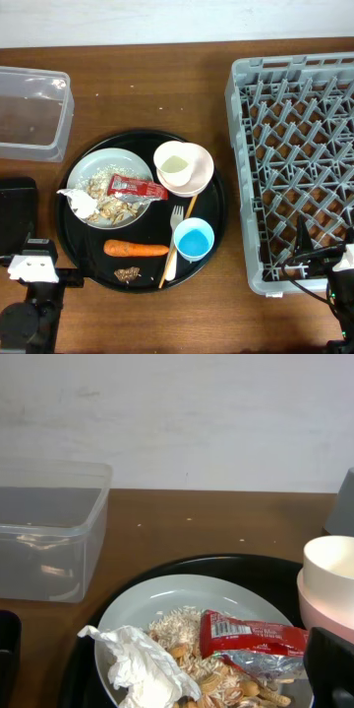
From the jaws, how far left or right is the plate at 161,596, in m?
right 0.010
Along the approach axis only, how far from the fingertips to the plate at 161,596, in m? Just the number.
0.211
